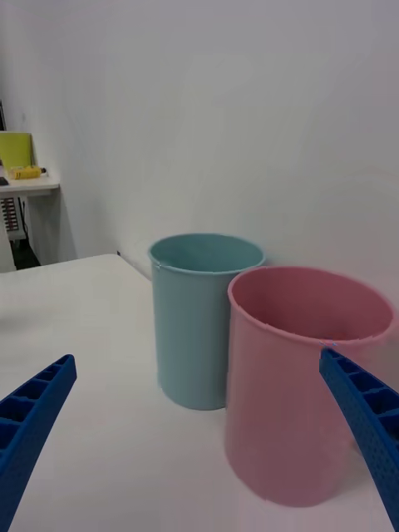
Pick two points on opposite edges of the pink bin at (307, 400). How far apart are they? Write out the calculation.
Physical span ≈ 26.6 cm
Opposite edges: (251, 488), (324, 271)
Span in the image = √((324 − 251)² + (488 − 271)²) = 229 px
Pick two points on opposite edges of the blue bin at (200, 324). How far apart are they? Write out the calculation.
Physical span ≈ 26.2 cm
Opposite edges: (167, 396), (213, 234)
Span in the image = √((213 − 167)² + (396 − 234)²) = 168 px
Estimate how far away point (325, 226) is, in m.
0.412
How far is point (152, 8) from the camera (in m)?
0.636
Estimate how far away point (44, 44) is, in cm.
133.7
